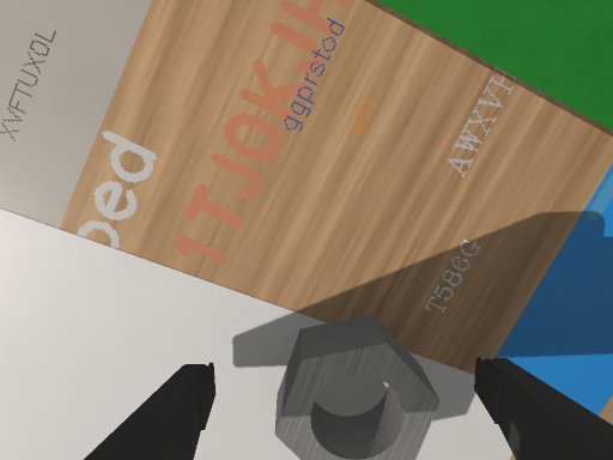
Camera distance of pixel (278, 156)? [centimetres] Round it. Just the number. Answer: 14
does the camera sit more than 30 cm from pixel (167, 258)
(Y/N) Answer: N
How far back from the lens is the nut located at (370, 428)? [centimetres] Round it. Just the number. Answer: 14
What is the depth value of pixel (47, 313)? [centimetres] Round it. Just the number. Answer: 14
How far back from the lens is pixel (354, 386)? [centimetres] Round it. Just the number. Answer: 15
Relative to the camera, is pixel (523, 79) nearer than pixel (455, 399)? (Y/N) Answer: N
How far does the camera sit from pixel (493, 173)? [centimetres] Round it. Just the number. Answer: 14
Please compute the straight-line distance between the nut located at (370, 428) and pixel (47, 313). [centimetres] Round it. Just the number. Answer: 10
